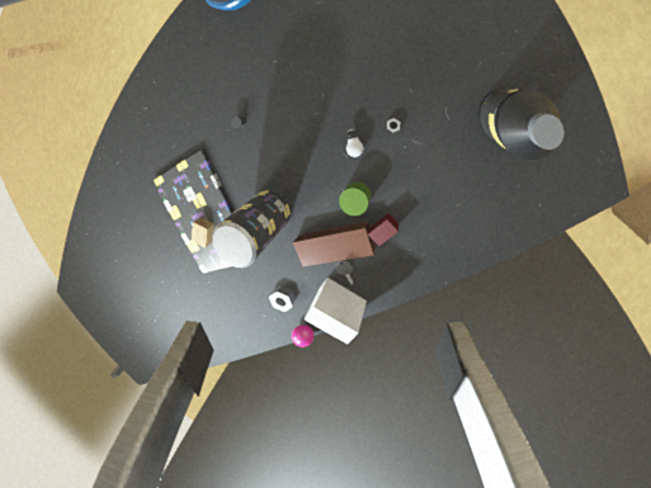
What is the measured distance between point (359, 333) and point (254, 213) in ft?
2.867

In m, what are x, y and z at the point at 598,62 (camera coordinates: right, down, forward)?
(1.123, -0.786, 0.702)

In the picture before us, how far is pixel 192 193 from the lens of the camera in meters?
0.482

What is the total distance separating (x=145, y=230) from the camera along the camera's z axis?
22.88 inches

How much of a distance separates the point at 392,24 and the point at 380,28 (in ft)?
0.054

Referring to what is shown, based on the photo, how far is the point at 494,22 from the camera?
24.7 cm

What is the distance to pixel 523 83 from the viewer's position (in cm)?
27.2

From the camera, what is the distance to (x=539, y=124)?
183 mm

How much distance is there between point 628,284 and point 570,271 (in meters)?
1.151

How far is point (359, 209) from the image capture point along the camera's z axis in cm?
39.2

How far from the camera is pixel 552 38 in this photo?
22.8 centimetres

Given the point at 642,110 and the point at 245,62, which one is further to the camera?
the point at 642,110

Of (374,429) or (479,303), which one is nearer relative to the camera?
(374,429)

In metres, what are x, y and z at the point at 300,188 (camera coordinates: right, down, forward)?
(-0.038, -0.082, 0.433)

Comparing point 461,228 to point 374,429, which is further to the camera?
point 374,429

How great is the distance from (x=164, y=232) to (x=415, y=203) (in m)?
0.494

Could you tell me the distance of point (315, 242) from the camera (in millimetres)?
442

